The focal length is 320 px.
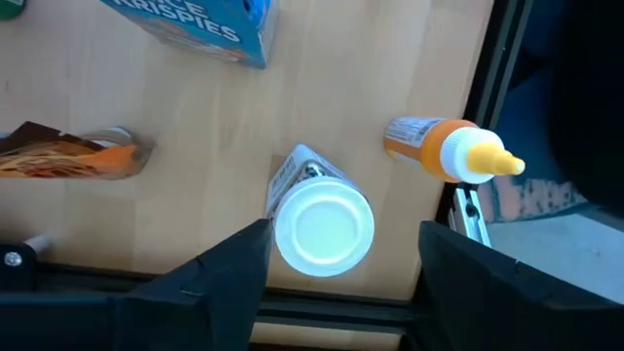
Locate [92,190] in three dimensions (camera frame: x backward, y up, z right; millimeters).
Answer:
(-227, -9, -161)

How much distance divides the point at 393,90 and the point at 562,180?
0.424 m

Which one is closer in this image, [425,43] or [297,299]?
[425,43]

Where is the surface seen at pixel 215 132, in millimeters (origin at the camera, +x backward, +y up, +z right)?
(-228, 34, -71)

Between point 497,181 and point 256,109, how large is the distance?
442mm

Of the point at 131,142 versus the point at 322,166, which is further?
the point at 131,142

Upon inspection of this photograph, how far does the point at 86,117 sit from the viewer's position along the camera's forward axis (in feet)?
0.707

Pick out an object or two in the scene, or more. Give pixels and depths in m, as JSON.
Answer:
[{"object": "white-capped jar", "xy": [322, 226], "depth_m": 0.139}, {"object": "orange squeeze bottle", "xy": [444, 155], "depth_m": 0.162}, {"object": "brown packet", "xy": [67, 160], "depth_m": 0.141}]

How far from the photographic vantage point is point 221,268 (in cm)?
7.0

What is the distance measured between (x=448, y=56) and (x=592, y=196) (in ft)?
1.412

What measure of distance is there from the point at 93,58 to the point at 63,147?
11.6 centimetres

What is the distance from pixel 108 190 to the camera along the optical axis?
228 millimetres

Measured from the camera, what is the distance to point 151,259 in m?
0.243

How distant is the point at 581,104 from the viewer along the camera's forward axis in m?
0.405

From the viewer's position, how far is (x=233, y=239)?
88 mm

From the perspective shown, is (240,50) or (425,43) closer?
(240,50)

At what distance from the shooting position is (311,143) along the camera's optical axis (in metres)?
0.239

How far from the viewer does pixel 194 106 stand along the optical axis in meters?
0.223
